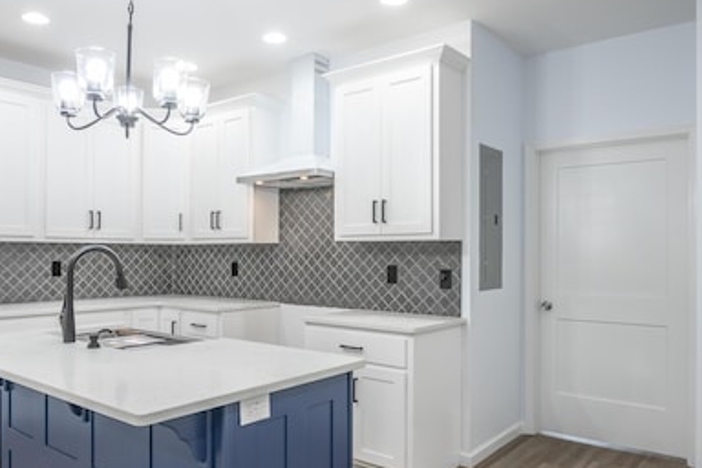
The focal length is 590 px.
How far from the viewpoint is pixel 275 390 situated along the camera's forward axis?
1806mm

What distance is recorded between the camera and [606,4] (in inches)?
140

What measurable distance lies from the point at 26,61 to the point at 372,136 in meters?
2.69

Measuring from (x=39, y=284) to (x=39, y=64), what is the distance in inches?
66.4

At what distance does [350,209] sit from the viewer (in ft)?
12.6

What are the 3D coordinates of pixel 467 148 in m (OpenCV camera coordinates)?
(0.70, -0.52, 3.77)

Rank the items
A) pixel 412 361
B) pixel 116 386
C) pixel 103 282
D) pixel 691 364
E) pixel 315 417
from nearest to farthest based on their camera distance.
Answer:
pixel 116 386
pixel 315 417
pixel 412 361
pixel 691 364
pixel 103 282

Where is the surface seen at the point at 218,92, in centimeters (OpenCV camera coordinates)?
(-120, -127, 521)

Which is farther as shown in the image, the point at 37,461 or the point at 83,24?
the point at 83,24

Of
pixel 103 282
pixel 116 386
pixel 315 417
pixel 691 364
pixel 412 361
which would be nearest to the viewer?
pixel 116 386

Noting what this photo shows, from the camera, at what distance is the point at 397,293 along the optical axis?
408 cm

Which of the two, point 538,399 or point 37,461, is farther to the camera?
point 538,399

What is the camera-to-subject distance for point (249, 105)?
14.8 feet

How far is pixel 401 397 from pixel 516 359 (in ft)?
4.52

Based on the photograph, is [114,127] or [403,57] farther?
[114,127]

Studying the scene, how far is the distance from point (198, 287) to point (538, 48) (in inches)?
132

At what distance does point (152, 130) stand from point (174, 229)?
2.75 ft

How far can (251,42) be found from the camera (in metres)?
4.02

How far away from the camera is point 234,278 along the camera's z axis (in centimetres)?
503

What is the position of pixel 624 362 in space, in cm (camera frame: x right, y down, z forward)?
(180, 86, 414)

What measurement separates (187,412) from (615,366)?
345cm

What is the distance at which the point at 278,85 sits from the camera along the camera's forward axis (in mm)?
4801

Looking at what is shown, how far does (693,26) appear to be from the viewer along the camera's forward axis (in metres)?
3.86
